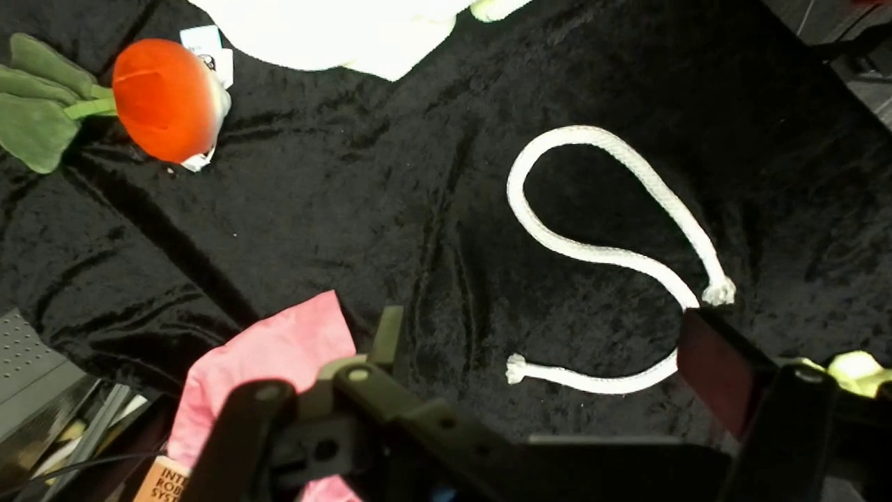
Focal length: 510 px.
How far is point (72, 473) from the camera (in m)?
0.357
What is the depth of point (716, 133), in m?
0.406
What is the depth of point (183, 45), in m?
0.408
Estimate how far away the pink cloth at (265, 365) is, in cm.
41.7
